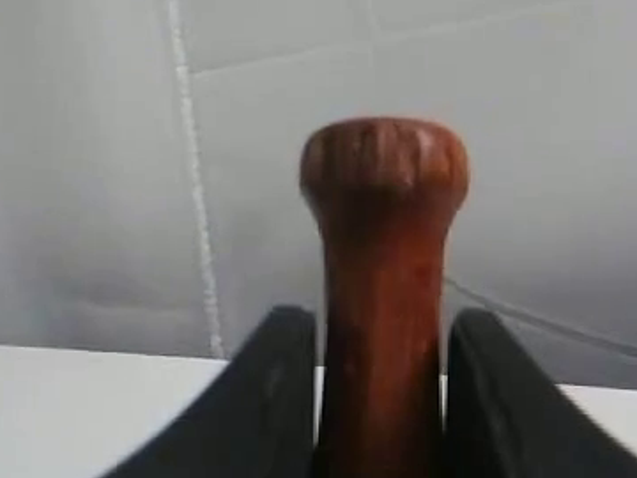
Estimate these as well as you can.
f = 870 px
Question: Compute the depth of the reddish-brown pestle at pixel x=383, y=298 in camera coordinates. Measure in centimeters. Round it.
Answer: I'd say 11 cm.

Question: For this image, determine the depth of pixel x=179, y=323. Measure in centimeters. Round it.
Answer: Maybe 57 cm.

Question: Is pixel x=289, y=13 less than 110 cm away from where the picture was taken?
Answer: Yes

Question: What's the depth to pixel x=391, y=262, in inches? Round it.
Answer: Roughly 4 in from the viewpoint.

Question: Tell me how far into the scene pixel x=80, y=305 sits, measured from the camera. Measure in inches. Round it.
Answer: Looks like 23 in.

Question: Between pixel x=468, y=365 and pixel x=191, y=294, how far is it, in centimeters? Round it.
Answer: Approximately 47 cm.

